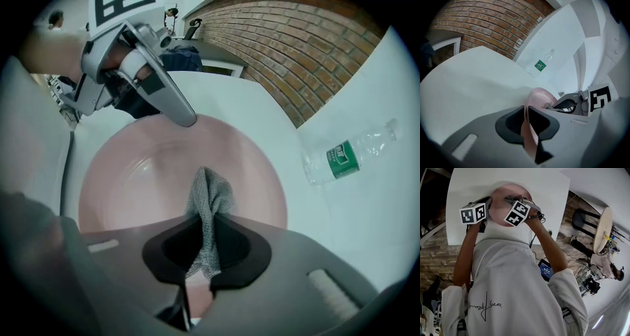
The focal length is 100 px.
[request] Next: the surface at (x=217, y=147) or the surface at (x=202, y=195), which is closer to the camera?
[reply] the surface at (x=202, y=195)
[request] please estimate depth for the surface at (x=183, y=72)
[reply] 247 mm
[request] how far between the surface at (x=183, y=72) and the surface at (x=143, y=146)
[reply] 295 mm
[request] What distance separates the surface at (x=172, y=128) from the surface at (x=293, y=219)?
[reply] 257 mm
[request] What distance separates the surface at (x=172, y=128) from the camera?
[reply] 130 mm
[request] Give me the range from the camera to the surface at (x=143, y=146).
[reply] 122 mm
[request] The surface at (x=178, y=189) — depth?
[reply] 121 mm
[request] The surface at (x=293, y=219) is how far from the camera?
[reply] 136 mm
